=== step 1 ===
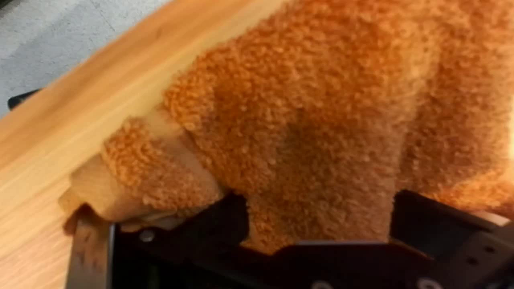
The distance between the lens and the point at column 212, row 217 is 11cm.
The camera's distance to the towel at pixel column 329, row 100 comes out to 10cm.
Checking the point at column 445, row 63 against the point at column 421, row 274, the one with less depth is the point at column 421, row 274.
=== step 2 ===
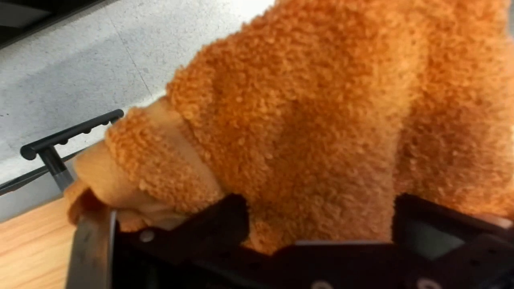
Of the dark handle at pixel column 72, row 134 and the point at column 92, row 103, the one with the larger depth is the point at column 92, row 103.
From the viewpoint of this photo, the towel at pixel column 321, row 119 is 11cm away.
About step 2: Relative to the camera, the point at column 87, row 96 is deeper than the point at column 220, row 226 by 60cm.
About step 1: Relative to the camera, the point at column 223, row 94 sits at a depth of 11cm.
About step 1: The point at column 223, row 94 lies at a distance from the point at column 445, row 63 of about 8cm.
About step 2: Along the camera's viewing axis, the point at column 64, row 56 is 68cm out.
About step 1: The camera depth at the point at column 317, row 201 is 11cm.
